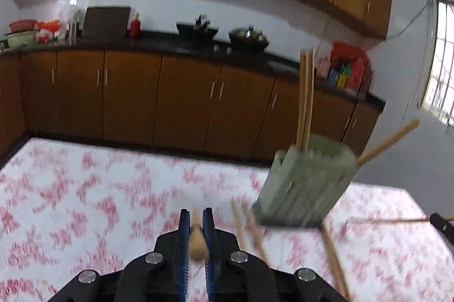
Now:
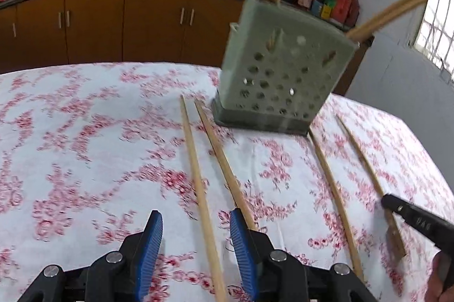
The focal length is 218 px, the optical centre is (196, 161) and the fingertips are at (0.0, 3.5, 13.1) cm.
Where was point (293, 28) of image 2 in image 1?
[318, 167]
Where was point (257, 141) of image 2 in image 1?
[285, 237]
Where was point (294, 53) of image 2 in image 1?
[317, 181]
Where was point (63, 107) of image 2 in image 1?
[141, 200]
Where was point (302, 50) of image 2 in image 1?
[322, 179]
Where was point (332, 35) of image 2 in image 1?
[344, 167]
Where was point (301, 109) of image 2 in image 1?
[317, 213]
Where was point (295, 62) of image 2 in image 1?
[316, 186]
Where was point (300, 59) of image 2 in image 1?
[320, 184]
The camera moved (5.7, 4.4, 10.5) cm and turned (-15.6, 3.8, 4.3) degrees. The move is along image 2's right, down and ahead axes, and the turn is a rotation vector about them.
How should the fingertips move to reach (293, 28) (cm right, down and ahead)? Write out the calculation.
Match in image 1: (318, 167)
Lens distortion: too large to triangulate
Depth ≈ 15.4 cm
Right of the camera ≈ 8.7 cm
Down from the camera ≈ -11.9 cm
From the fingertips = (right, down, depth) - fingertips = (8.7, -11.9, 15.4) - (0.0, 3.5, 13.1) = (8.7, -15.4, 2.3) cm
Between the fingers? no
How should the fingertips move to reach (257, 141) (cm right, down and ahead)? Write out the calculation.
Match in image 1: (285, 237)
Lens distortion: too large to triangulate
Depth ≈ 23.6 cm
Right of the camera ≈ 6.8 cm
Down from the camera ≈ -2.2 cm
From the fingertips = (right, down, depth) - fingertips = (6.8, -2.2, 23.6) - (0.0, 3.5, 13.1) = (6.8, -5.7, 10.5) cm
Between the fingers? no
